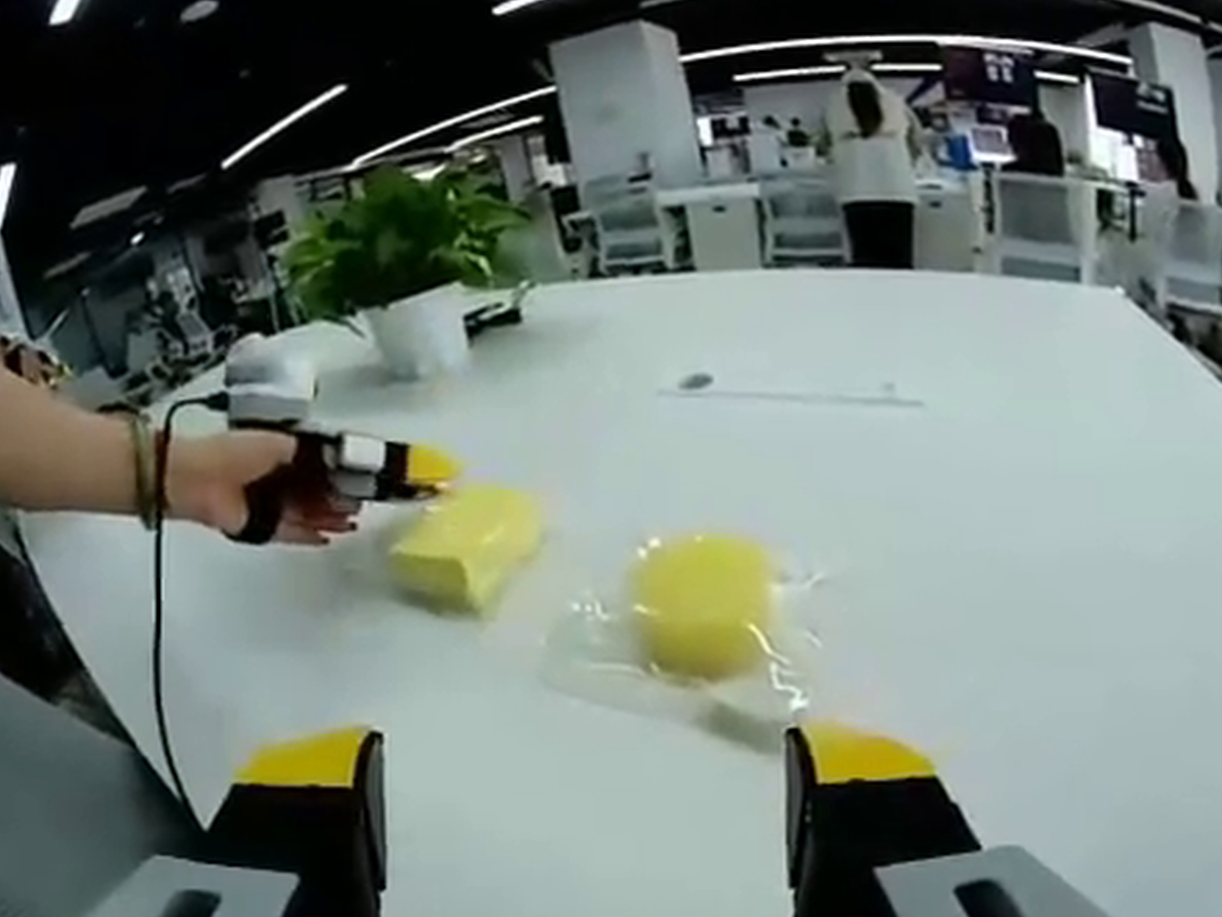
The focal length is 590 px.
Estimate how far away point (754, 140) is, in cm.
479.7
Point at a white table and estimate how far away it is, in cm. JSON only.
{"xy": [1026, 518], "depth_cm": 32.4}
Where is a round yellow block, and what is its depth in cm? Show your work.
Position in the image: (706, 604)
Edges: (631, 608), (773, 608)
Apparent span = 773 − 631 = 142 px
Real span ≈ 7.4 cm
Distance = focal length × real span / apparent span = 590 × 7.4 / 142 = 30.7 cm
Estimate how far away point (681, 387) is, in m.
0.630
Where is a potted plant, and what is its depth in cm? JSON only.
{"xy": [417, 282], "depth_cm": 78.8}
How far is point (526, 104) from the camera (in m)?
5.143
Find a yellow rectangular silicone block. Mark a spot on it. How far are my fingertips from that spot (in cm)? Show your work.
Where the fingertips would meet: at (634, 719), depth ≈ 12.8 cm
Yellow rectangular silicone block: at (470, 546), depth ≈ 37.3 cm
Ahead = object depth − fingertip depth = 37.3 − 12.8 = 24.5 cm
Right of the fingertips ≈ -8.5 cm
Down from the fingertips ≈ -1.3 cm
Straight-line distance = √(ahead² + right² + down²) = √(24.5² + (-8.5)² + (-1.3)²) = 26.0 cm
